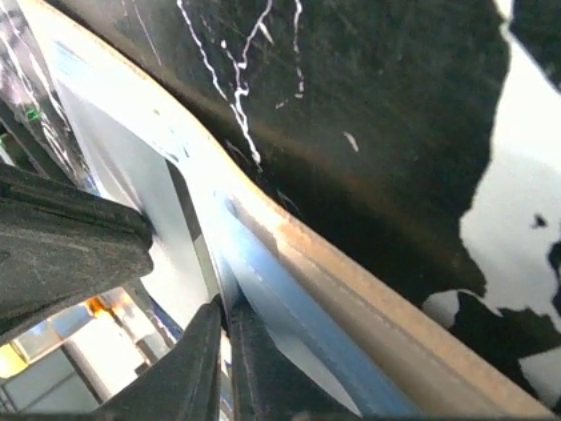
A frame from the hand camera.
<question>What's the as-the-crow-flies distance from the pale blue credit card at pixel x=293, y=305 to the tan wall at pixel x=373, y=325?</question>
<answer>0.8 inches.</answer>
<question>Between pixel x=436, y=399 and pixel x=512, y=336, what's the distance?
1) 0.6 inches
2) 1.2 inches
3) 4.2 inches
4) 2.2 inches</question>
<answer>1)</answer>
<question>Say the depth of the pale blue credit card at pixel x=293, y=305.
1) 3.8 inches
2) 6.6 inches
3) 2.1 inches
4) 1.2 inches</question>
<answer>1)</answer>
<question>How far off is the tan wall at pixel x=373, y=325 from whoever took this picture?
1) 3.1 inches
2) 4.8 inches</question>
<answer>1)</answer>
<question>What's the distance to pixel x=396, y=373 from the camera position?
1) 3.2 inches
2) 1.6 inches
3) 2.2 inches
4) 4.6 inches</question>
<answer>1)</answer>
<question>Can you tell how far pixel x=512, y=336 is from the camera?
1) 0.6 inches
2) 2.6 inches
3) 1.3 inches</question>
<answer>2)</answer>
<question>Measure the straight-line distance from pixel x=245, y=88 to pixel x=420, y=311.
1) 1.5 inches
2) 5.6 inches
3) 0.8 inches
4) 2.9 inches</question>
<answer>1)</answer>
